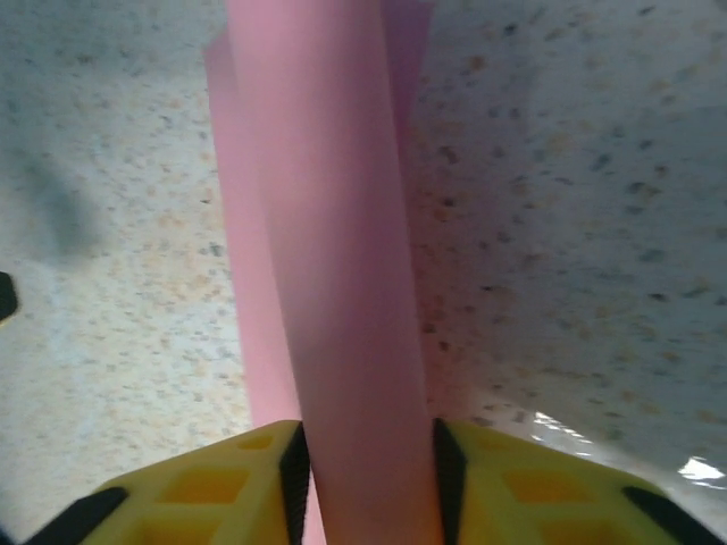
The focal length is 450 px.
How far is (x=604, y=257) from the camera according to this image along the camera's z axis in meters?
0.09

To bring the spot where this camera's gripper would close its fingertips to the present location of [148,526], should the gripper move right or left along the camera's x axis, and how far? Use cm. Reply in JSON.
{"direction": "left", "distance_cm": 3.0}

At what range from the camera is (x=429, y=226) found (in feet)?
0.35

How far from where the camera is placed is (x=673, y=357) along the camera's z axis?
3.38 inches

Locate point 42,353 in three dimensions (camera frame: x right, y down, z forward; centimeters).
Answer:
(-17.1, 4.1, 23.3)

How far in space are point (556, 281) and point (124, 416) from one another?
195mm

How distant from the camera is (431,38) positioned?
9.7 cm

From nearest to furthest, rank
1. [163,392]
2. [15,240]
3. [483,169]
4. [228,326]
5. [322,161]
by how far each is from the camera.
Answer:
1. [322,161]
2. [483,169]
3. [228,326]
4. [163,392]
5. [15,240]

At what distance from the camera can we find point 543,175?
0.300 feet

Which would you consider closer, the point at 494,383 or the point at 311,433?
the point at 311,433

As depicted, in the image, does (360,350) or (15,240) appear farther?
(15,240)

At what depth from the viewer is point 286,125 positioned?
0.247ft

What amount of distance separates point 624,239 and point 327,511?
0.08 m

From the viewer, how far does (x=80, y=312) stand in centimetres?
20.3

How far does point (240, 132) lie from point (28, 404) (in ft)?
0.77

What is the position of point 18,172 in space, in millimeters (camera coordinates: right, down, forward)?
(-162, -49, 206)

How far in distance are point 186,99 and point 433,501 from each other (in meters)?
0.13

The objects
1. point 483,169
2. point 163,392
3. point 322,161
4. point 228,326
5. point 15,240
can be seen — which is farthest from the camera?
point 15,240

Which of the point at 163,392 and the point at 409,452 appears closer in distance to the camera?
the point at 409,452

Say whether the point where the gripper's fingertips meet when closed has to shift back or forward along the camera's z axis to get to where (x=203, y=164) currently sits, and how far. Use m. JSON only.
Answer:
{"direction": "forward", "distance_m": 0.049}

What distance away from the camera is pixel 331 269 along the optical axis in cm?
7.6

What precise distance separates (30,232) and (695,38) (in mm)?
259

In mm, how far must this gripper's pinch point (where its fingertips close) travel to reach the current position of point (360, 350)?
27

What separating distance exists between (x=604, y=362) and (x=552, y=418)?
1.8cm

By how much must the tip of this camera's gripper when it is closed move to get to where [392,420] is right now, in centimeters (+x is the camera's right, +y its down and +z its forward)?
(0.4, -0.9, -1.2)

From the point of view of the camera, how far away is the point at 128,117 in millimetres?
157

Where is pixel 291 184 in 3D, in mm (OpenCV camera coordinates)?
(-13, -16, 77)
